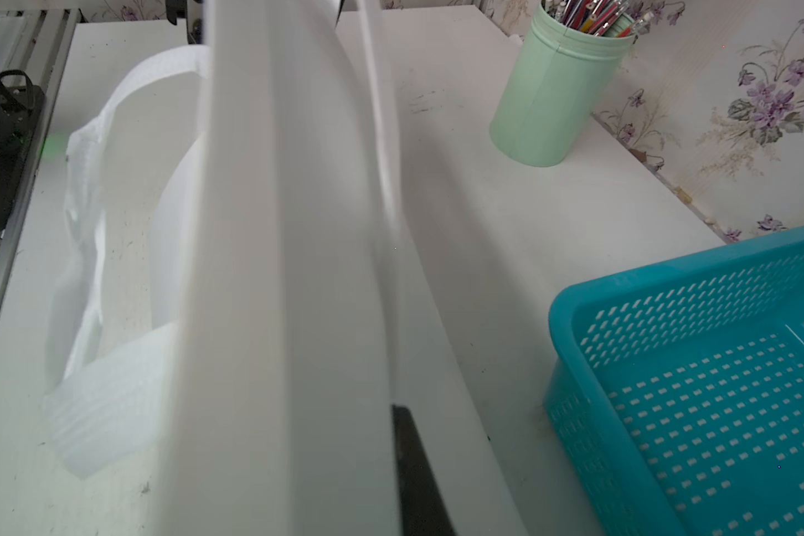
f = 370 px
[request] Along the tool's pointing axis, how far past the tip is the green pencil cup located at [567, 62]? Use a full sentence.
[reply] In the gripper's forward direction, the gap from the tips to the green pencil cup located at [567, 62] measures 343 mm.
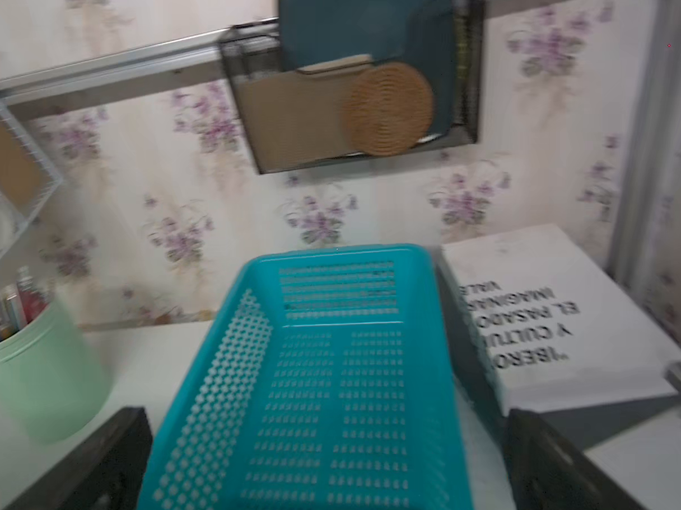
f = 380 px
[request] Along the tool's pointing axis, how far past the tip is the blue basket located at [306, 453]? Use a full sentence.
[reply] In the gripper's forward direction, the gap from the tips to the blue basket located at [306, 453] measures 193 mm.
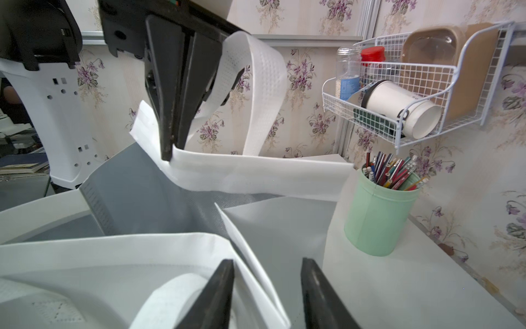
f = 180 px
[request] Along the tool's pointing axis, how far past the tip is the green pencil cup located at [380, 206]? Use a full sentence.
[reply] In the gripper's forward direction, the gap from the tips to the green pencil cup located at [380, 206] measures 208 mm.
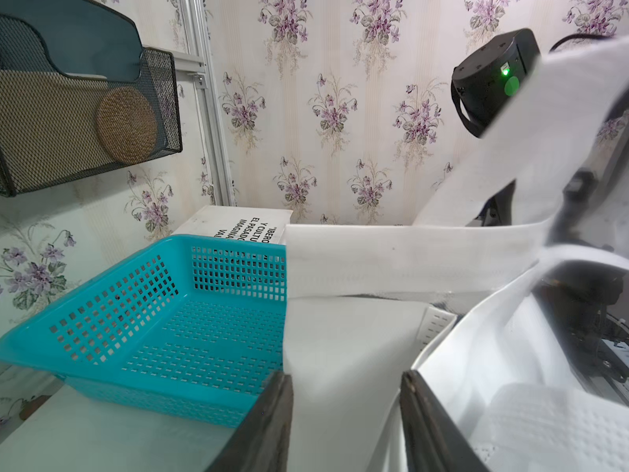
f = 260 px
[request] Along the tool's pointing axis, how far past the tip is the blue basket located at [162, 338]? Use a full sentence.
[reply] In the gripper's forward direction, the gap from the tips to the blue basket located at [162, 338] measures 235 mm.
